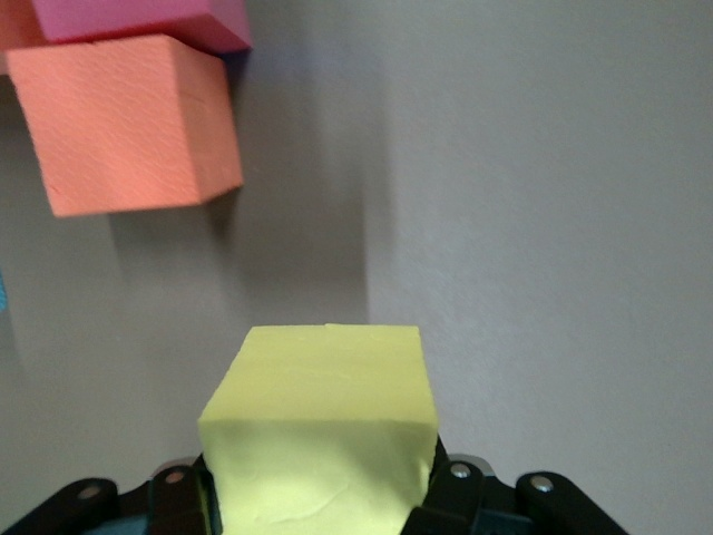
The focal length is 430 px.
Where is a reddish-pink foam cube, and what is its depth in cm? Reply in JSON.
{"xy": [208, 25], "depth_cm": 16.5}
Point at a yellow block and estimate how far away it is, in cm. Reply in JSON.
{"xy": [318, 426], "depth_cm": 11.0}
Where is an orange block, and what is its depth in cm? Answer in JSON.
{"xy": [129, 116], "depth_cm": 16.0}
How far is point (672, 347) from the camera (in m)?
0.25
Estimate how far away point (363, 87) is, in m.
0.21
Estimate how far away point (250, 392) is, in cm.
12.1
